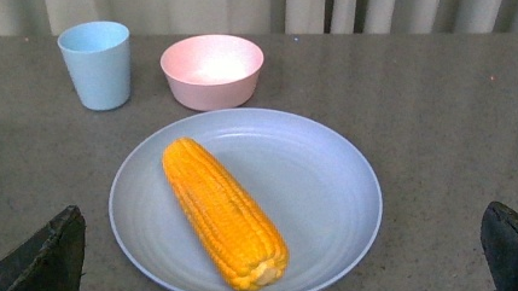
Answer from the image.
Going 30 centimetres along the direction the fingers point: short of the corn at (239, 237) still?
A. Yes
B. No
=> B
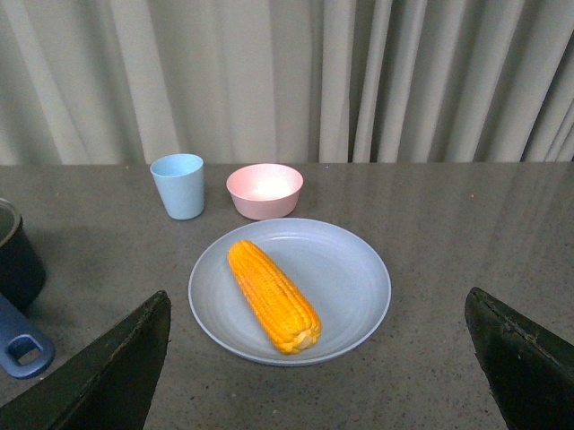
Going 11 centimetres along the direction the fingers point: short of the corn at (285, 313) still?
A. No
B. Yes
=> B
